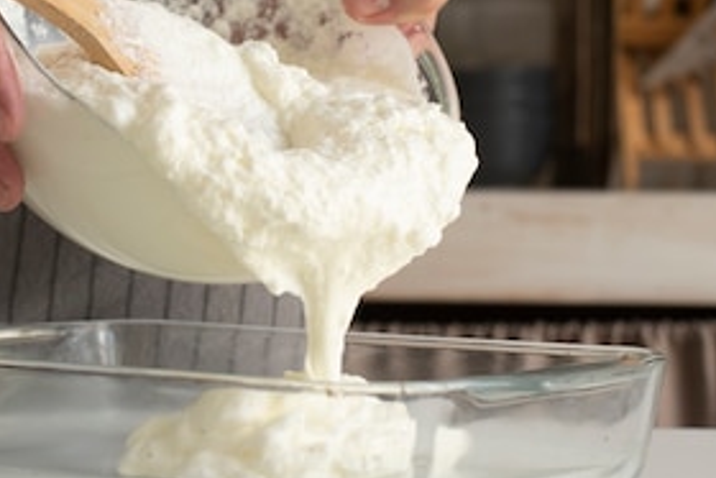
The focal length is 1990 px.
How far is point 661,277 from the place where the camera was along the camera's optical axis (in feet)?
4.77

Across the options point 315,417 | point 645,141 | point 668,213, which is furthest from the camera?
point 645,141

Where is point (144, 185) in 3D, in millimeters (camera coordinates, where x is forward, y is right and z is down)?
(603, -65, -16)

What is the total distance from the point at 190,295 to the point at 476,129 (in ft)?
2.82

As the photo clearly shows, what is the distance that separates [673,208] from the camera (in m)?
1.45

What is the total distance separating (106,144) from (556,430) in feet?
0.52

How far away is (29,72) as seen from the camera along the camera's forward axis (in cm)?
59

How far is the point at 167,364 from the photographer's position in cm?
74

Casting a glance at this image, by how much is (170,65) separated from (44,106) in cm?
6

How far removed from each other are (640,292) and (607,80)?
1.30 ft

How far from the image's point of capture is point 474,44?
6.48 feet

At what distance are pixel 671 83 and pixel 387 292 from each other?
45cm

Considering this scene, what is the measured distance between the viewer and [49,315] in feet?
2.82

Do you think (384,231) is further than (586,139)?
No

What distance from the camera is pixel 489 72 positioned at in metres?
1.70

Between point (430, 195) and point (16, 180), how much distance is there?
0.13 meters

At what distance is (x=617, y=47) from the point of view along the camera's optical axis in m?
1.77

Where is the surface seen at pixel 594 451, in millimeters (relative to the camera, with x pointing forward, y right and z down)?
(601, 70, 63)

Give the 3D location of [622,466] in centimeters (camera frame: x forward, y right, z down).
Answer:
(61, 8, 7)

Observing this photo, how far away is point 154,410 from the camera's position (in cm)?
56

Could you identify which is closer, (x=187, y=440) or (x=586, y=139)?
(x=187, y=440)

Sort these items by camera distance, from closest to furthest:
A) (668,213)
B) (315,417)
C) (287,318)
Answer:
(315,417), (287,318), (668,213)

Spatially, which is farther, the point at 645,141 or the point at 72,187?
the point at 645,141
